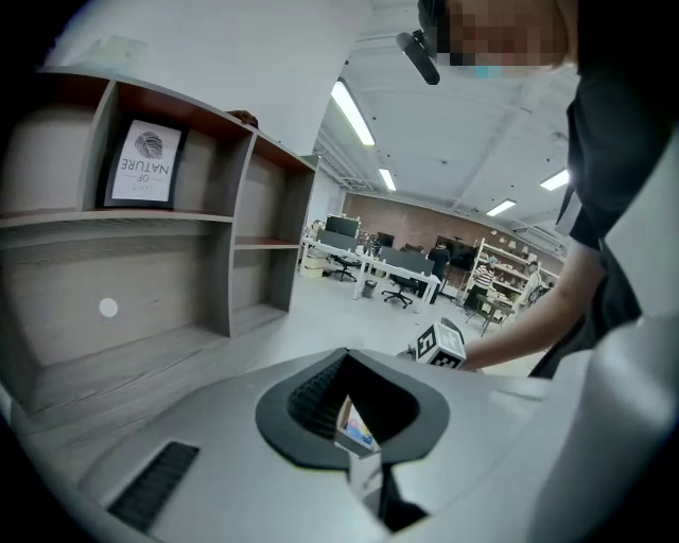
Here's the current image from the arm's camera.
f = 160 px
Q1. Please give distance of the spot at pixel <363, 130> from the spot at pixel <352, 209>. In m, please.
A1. 3.225 m

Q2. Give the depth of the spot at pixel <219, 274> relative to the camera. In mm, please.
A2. 377 mm

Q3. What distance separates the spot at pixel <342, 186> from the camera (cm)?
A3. 463.6 cm

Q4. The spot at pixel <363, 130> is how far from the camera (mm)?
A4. 1706 mm

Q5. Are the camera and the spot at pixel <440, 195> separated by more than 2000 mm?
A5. yes

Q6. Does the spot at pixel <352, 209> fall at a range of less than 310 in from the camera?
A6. yes

